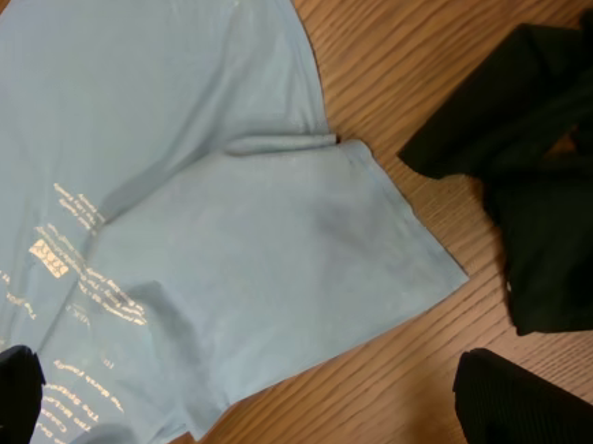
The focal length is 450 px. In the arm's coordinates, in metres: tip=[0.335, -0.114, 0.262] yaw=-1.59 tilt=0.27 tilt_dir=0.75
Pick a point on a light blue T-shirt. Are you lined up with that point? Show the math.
Light blue T-shirt: pixel (144, 228)
Where the gripper would land: (313, 174)
Error right in the picture ~ -0.148 m
Error up in the picture ~ -0.056 m
Picture right, in the arm's axes = (cos(yaw), sin(yaw)) = (cos(-1.59), sin(-1.59)) = (-0.019, -1.000)
Picture up, in the arm's axes = (-sin(yaw), cos(yaw)) = (1.000, -0.019)
Move = error right * picture right + error up * picture up = -0.148 * (-0.019, -1.000) + (-0.056) * (1.000, -0.019) = (-0.053, 0.149) m
New position = tip + move = (0.335, -0.114) + (-0.053, 0.149) = (0.282, 0.035) m
Length of the move = sqrt((-0.053)**2 + 0.149**2) = 0.158 m
Lined up (within 0.02 m)? 0.158 >= 0.02, so no
